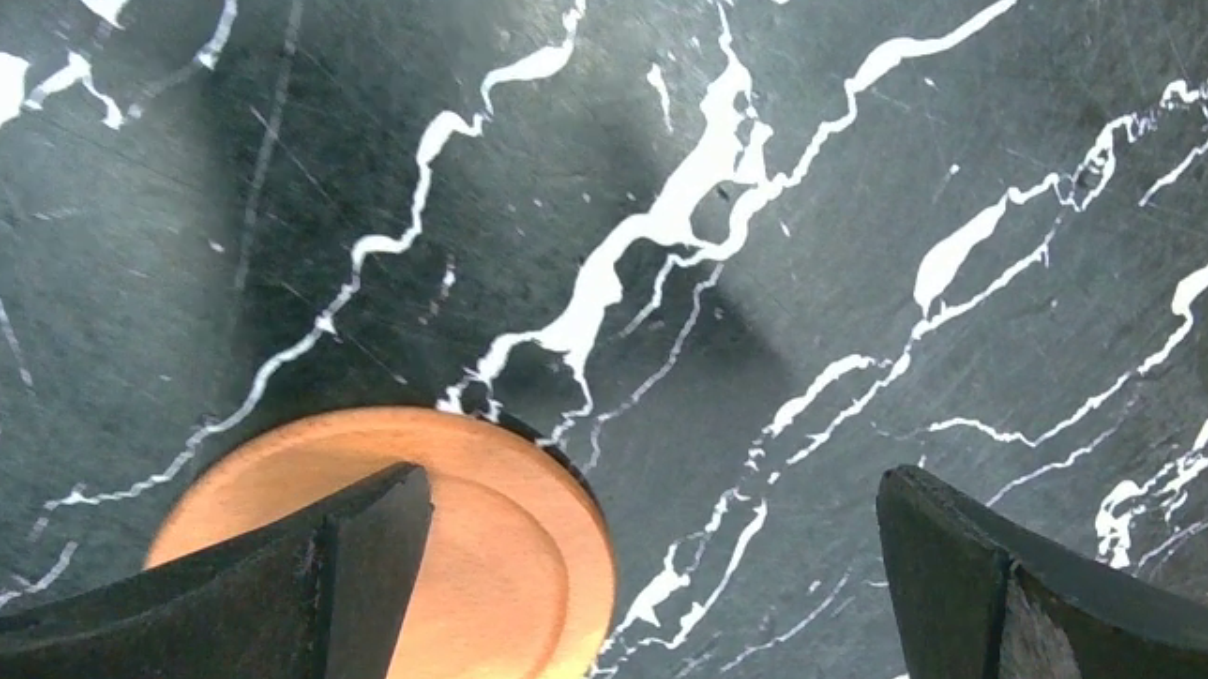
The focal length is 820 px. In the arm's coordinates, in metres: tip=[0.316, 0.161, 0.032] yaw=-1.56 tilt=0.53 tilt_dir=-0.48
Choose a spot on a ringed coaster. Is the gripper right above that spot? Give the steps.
Ringed coaster: at (514, 597)
Going straight down, the gripper lands at: (622, 430)
Gap right in the picture ≈ -0.025 m
Gap up in the picture ≈ -0.035 m
Picture right, in the arm's axes = (cos(yaw), sin(yaw)) = (cos(-1.56), sin(-1.56)) = (0.011, -1.000)
Picture up, in the arm's axes = (-sin(yaw), cos(yaw)) = (1.000, 0.011)
Move = gap right × picture right + gap up × picture up = -0.025 × (0.011, -1.000) + (-0.035) × (1.000, 0.011) = (-0.035, 0.025) m
New position = tip + move = (0.316, 0.161) + (-0.035, 0.025) = (0.281, 0.186) m
Length of the move = √((-0.035)² + 0.025²) = 0.043 m
Lined up (within 0.02 m)? 0.043 ≥ 0.02, so no
